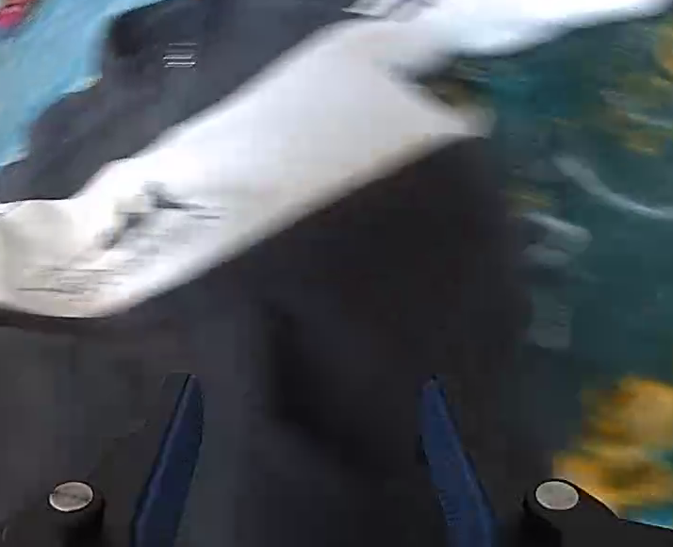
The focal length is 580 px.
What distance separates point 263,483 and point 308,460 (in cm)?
1.6

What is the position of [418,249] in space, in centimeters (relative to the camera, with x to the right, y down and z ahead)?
(2.8, -0.8, 19.6)

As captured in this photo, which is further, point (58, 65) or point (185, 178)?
point (58, 65)

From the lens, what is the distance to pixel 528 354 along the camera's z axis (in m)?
0.17

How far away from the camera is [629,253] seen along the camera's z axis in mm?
168

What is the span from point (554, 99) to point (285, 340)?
0.465 feet

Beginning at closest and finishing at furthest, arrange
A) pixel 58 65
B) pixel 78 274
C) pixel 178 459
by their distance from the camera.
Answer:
pixel 178 459 < pixel 78 274 < pixel 58 65

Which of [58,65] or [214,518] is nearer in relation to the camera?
[214,518]

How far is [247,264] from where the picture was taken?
22.2cm

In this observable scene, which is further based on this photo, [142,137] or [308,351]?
[142,137]

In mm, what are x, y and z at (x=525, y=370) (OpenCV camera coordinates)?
(58, 30, 168)

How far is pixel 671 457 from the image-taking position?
13.2 centimetres

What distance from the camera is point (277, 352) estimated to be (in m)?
0.19

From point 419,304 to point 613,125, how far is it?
0.10 m

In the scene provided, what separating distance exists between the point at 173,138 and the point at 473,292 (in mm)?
211

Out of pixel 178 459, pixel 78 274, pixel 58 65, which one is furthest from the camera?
pixel 58 65

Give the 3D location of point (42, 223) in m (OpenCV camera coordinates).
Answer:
(-0.194, -0.031, 0.346)

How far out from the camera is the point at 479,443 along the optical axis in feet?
0.29

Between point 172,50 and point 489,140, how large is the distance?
0.28 metres

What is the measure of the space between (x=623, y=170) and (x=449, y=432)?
0.14 m

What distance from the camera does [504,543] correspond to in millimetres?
72

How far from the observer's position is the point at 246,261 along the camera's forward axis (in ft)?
0.73

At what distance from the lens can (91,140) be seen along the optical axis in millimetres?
381
